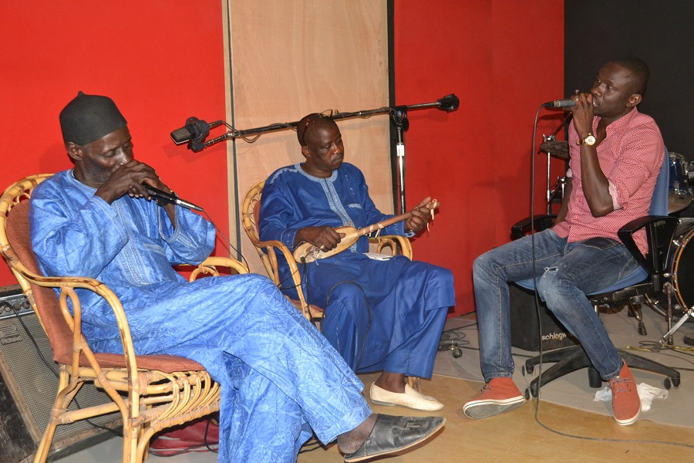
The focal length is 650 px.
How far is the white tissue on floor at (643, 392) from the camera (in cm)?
295.1
